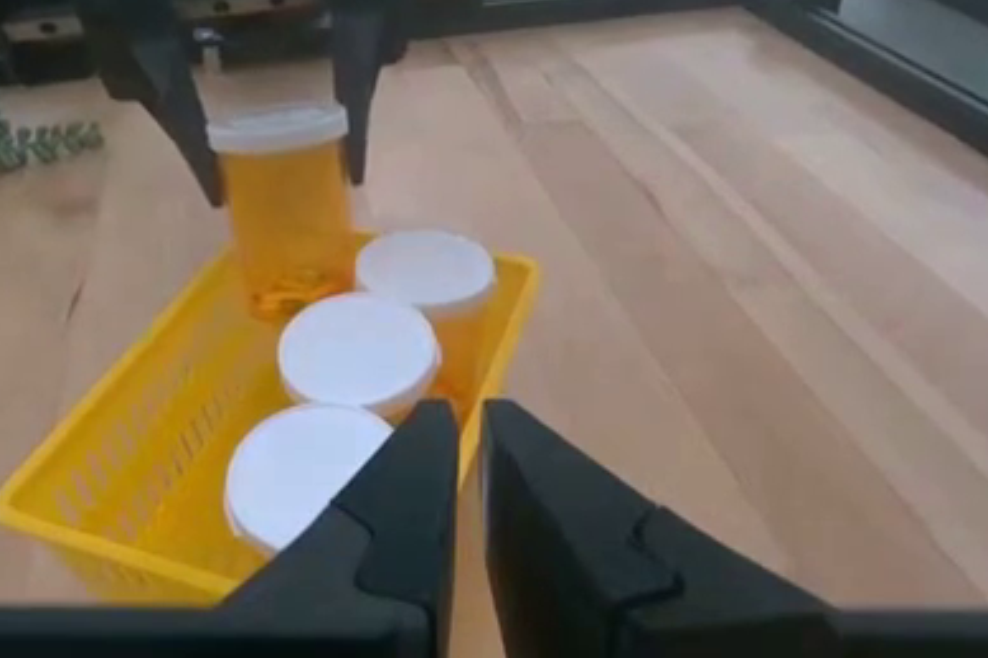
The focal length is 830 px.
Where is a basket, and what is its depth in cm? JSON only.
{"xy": [110, 494], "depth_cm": 24.5}
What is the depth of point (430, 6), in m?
0.316
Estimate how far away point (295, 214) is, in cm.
28.3
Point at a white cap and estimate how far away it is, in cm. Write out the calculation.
Pixel: (308, 448)
Edge pixels: (232, 526), (349, 409)
Apparent size = sqrt((349 - 232)^2 + (526 - 409)^2) = 165 px
Physical size: about 4.1 cm
Distance from the camera = focal length * physical size / apparent size = 830 * 4.1 / 165 = 20.6 cm
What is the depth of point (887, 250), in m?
0.387
